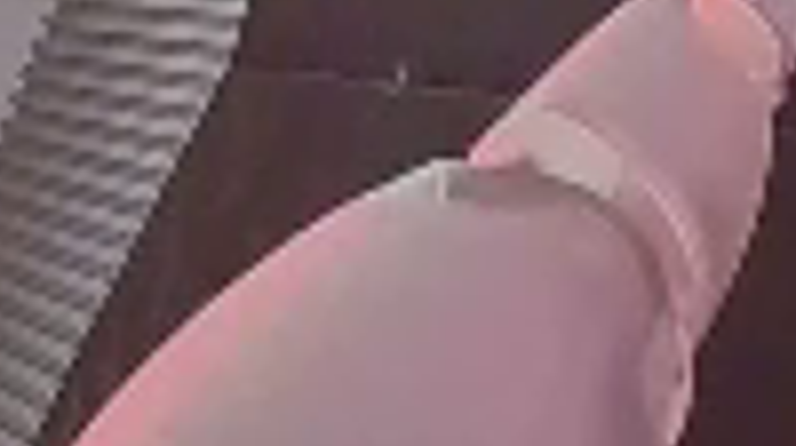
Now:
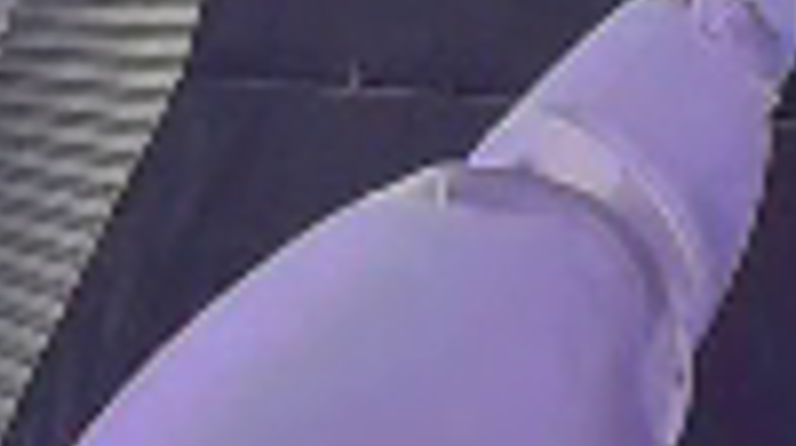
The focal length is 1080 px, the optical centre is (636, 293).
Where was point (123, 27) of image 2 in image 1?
[171, 12]
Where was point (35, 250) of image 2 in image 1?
[80, 230]
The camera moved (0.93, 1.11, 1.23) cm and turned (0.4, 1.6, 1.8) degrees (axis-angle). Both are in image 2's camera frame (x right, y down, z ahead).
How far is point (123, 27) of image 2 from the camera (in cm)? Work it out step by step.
Same point in image 1: (171, 12)
Lens distortion: too large to triangulate
Depth ≈ 125.0 cm
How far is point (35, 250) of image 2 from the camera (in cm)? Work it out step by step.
Same point in image 1: (80, 230)
Lens distortion: too large to triangulate
Depth ≈ 119.2 cm
